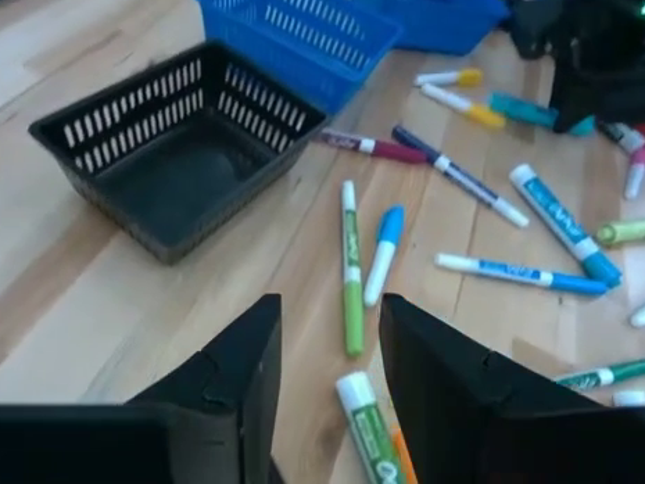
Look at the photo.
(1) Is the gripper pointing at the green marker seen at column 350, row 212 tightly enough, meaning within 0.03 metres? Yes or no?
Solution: no
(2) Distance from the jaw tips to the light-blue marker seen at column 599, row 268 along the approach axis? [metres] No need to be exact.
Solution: The light-blue marker seen at column 599, row 268 is 0.22 metres ahead.
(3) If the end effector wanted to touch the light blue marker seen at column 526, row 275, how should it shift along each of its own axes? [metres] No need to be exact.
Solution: In the end effector's own frame, reaching the light blue marker seen at column 526, row 275 takes a move of 0.16 metres right, 0.08 metres down and 0.20 metres forward.
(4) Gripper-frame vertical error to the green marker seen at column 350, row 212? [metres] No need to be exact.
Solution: The up/down offset of the green marker seen at column 350, row 212 from the tool axis, in the end effector's frame, is 0.04 metres down.
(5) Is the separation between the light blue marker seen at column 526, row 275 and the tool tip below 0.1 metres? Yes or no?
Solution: no
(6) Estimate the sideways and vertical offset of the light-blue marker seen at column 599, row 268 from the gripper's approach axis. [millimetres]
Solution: The gripper should go 223 millimetres right and 82 millimetres down.
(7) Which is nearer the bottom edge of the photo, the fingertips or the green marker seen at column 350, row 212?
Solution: The fingertips are nearer the bottom of the photo than the green marker seen at column 350, row 212.
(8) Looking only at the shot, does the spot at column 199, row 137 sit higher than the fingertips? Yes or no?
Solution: Yes.
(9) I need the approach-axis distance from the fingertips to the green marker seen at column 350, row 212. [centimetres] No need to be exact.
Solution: 21 centimetres in the pointing direction.
